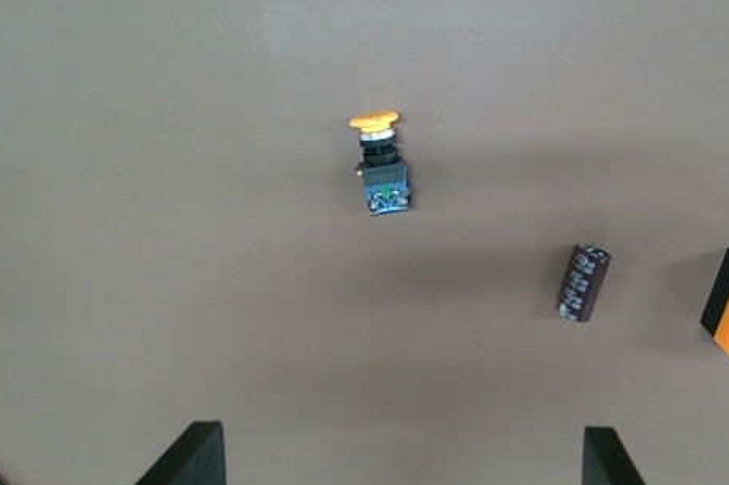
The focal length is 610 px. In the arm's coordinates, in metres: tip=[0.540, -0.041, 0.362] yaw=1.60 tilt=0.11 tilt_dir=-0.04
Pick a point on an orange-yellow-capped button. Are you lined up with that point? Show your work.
Orange-yellow-capped button: at (381, 166)
Spot straight below the gripper: (435, 192)
Offset right in the image: about -0.042 m
Offset up in the image: about 0.027 m
Image right, in the arm's axes = (cos(yaw), sin(yaw)) = (cos(1.60), sin(1.60)) = (-0.029, 1.000)
Image up, in the arm's axes = (-sin(yaw), cos(yaw)) = (-1.000, -0.029)
Move = offset right * image right + offset up * image up = -0.042 * (-0.029, 1.000) + 0.027 * (-1.000, -0.029) = (-0.026, -0.043) m
New position = tip + move = (0.540, -0.041) + (-0.026, -0.043) = (0.514, -0.084) m
Length of the move = sqrt((-0.026)^2 + (-0.043)^2) = 0.050 m
Lined up (within 0.02 m)? 0.050 >= 0.02, so no
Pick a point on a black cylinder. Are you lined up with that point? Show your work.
Black cylinder: at (582, 283)
Spot straight below the gripper: (435, 192)
Offset right in the image: about 0.123 m
Offset up in the image: about -0.076 m
Image right, in the arm's axes = (cos(yaw), sin(yaw)) = (cos(1.60), sin(1.60)) = (-0.029, 1.000)
Image up, in the arm's axes = (-sin(yaw), cos(yaw)) = (-1.000, -0.029)
Move = offset right * image right + offset up * image up = 0.123 * (-0.029, 1.000) + (-0.076) * (-1.000, -0.029) = (0.072, 0.125) m
New position = tip + move = (0.540, -0.041) + (0.072, 0.125) = (0.612, 0.084) m
Length of the move = sqrt(0.072^2 + 0.125^2) = 0.144 m
Lined up (within 0.02 m)? 0.144 >= 0.02, so no
